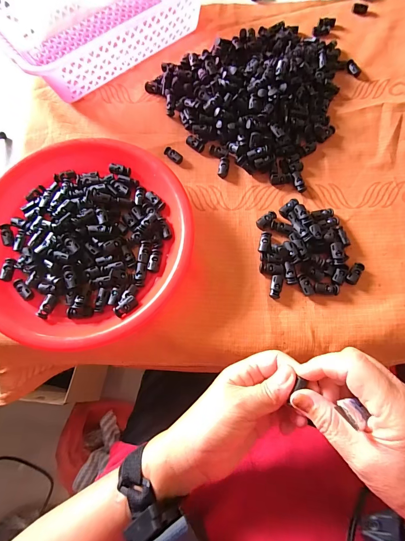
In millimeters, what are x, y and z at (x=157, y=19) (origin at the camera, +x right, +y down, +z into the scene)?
(-64, -359, 424)

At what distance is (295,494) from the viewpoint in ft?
0.922

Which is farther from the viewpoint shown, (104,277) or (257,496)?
(104,277)

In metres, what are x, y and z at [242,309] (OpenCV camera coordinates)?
(0.047, 0.046, 0.349)

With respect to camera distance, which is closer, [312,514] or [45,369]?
[312,514]

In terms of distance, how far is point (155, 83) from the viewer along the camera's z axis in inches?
17.62

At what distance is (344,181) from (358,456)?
32.7 centimetres

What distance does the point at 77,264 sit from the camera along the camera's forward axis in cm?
33.8

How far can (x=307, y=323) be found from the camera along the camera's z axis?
1.117 ft

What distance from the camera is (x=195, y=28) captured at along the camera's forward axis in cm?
48.3

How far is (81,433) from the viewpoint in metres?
0.729

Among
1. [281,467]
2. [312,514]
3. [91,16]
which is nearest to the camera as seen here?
[312,514]

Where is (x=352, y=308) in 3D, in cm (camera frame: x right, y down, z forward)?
(17.6, 4.4, 34.7)

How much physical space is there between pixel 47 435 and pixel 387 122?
1272 mm

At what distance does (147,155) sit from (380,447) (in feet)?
1.225

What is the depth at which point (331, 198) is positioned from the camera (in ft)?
1.287

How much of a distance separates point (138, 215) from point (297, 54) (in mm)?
339

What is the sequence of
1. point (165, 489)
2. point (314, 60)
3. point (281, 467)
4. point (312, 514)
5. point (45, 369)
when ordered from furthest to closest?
point (314, 60), point (45, 369), point (281, 467), point (312, 514), point (165, 489)

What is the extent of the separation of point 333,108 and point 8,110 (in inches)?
40.77

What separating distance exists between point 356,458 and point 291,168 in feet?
1.077

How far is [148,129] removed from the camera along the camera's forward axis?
43.5 cm

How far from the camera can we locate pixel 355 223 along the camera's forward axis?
379 mm

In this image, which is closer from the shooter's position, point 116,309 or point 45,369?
point 116,309
